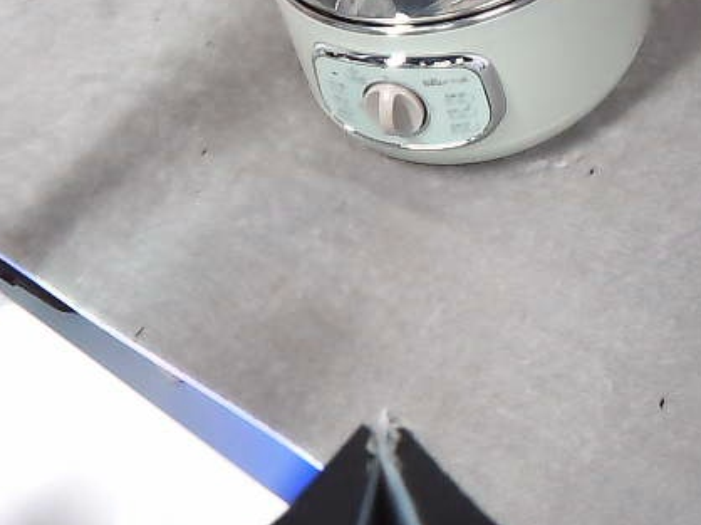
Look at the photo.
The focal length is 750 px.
Looking at the picture, what's the actual width of the knob located at 396,106? Answer: Probably around 1.1 in.
Report the longest visible dimension of the knob located at 396,106. Answer: Around 1.5 in long.
Distance from the pot located at 463,25 to the knob located at 396,106? Answer: Roughly 2.4 in in a straight line.
